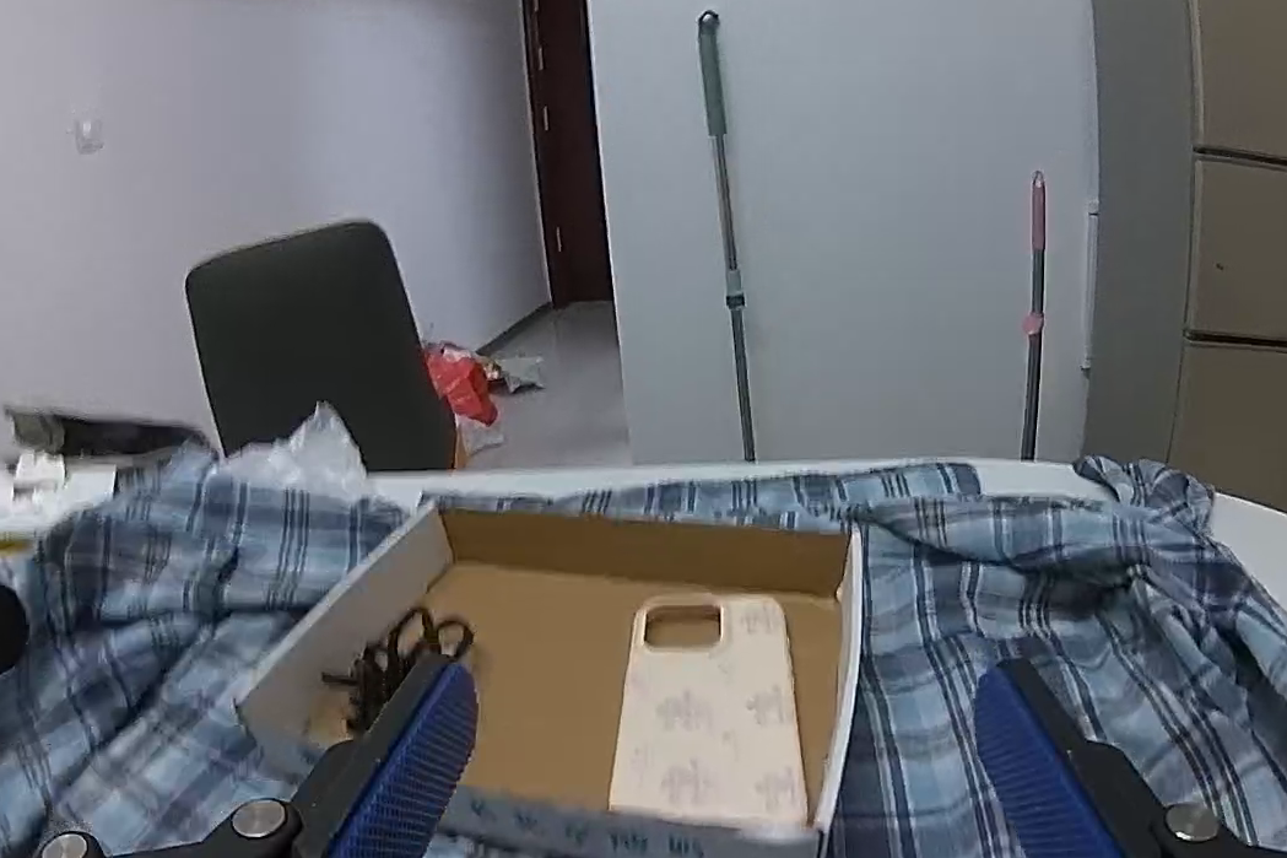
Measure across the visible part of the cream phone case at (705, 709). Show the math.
Physical size ≈ 7.1 cm
Endpoints: (622, 708), (795, 712)
Size in the image = sqrt((795 - 622)^2 + (712 - 708)^2) = 173 px
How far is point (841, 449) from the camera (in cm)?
152.0
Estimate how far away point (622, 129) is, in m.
1.332
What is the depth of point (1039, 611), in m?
0.356
